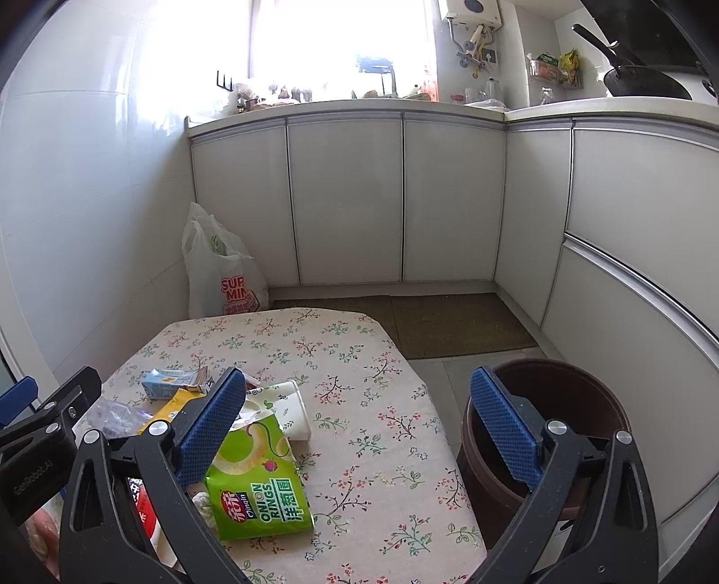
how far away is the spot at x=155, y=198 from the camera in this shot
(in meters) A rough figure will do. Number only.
0.66
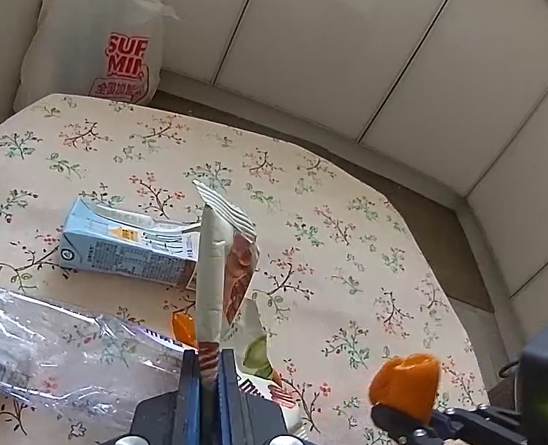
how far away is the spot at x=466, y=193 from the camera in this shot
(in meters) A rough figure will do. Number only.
1.21
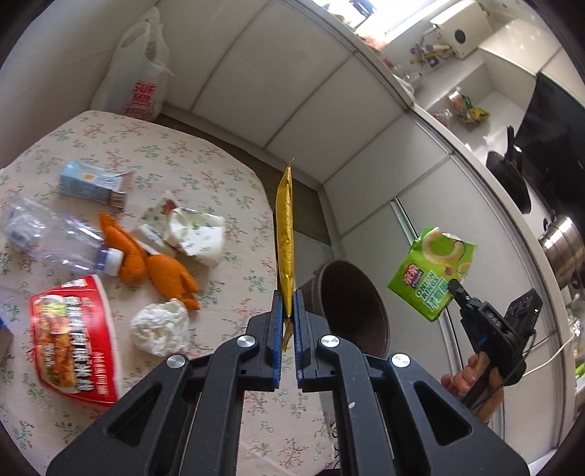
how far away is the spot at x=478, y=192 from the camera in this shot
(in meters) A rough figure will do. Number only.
0.53
